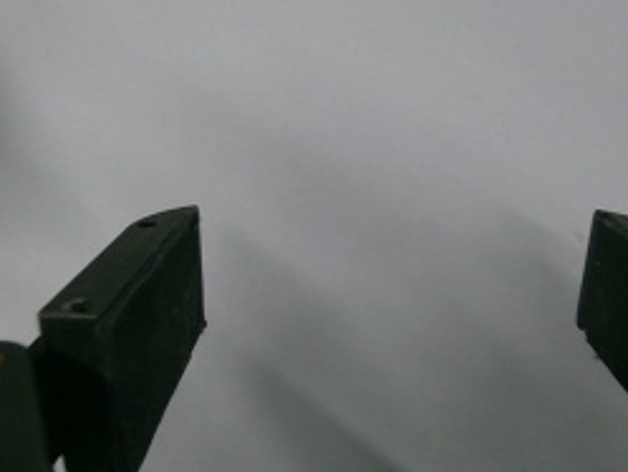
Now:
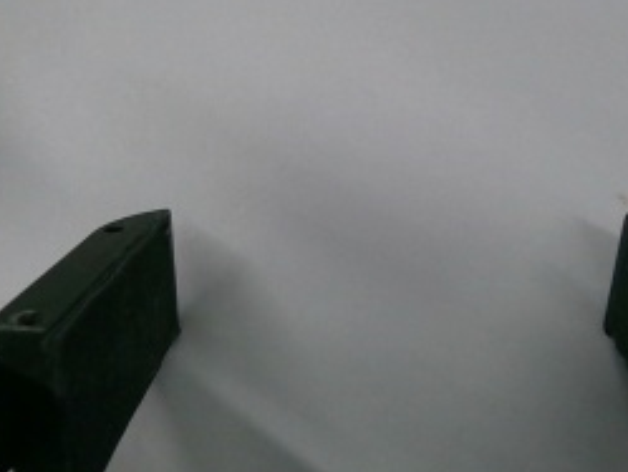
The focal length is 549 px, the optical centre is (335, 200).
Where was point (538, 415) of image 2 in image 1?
[491, 419]
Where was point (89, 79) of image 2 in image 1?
[115, 111]
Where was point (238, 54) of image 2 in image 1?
[247, 90]
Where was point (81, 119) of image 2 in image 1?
[109, 149]
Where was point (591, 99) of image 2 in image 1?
[558, 141]
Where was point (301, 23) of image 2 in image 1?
[304, 63]
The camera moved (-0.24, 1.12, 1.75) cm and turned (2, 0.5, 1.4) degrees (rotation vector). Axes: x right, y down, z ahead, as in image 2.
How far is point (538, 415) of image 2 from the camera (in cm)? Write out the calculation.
Match in image 1: (491, 419)
Lens distortion: small
Without the rotation = (491, 419) rotated by (-2, -0.5, -1.4) degrees = (494, 437)
Parallax in x = 494 - 538 = -44 px
Pixels from centre = 494 - 335 = 159 px
Depth = (focal length × move right - pixels from centre × move ahead) / parallax = (549 × (-0.24) - 159 × 1.75) / (-44) = (-131.76 - 278.25) / (-44) = -410.01 / (-44) = 9.3 cm
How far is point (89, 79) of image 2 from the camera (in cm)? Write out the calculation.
Match in image 1: (115, 111)
Lens distortion: small
Without the rotation = (115, 111) rotated by (-2, -0.5, -1.4) degrees = (109, 136)
Parallax in y = 136 - 79 = 57 px
Pixels from centre = 136 - 200 = -64 px
Depth = (focal length × move down - pixels from centre × move ahead) / parallax = (549 × 1.12 - (-64) × 1.75) / 57 = (614.88 - (-112)) / 57 = 726.88 / 57 = 12.8 cm
